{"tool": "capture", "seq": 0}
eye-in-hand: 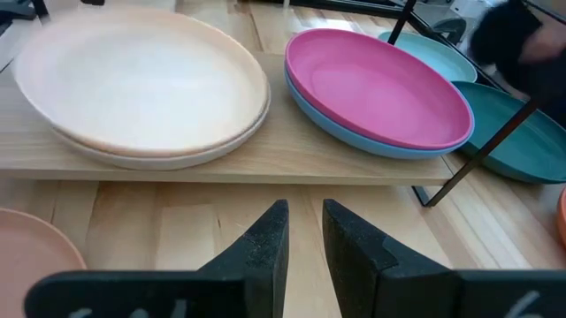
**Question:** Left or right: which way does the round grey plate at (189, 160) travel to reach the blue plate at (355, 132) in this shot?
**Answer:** right

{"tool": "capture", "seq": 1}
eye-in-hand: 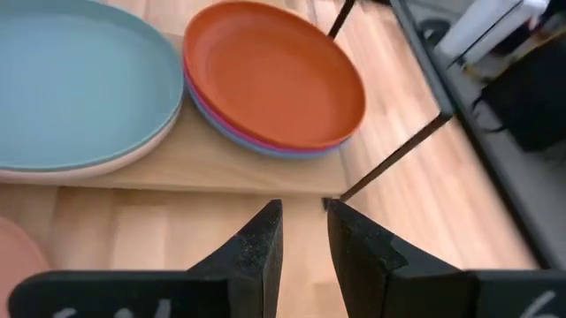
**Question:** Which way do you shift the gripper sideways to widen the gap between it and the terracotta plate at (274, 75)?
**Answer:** right

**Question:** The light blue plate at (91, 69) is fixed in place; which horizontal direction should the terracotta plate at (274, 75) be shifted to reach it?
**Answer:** left

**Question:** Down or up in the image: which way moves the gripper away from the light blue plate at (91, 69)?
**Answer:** down

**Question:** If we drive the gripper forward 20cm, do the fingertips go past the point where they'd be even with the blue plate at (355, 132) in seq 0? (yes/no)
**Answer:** yes

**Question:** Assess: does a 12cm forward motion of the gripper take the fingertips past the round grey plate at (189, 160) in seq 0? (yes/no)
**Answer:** yes

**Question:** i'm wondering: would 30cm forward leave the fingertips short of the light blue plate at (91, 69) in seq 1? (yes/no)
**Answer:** no

